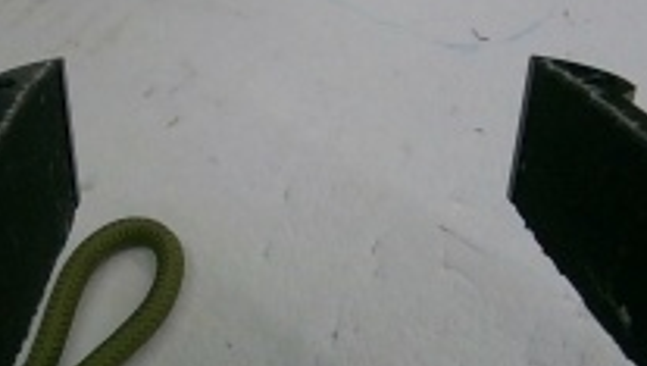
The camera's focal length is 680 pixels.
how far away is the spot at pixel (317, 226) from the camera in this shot That's 18.4cm.
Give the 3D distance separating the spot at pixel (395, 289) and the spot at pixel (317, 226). The distance is about 2.6cm.
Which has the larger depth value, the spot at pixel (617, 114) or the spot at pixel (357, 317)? Looks like the spot at pixel (357, 317).
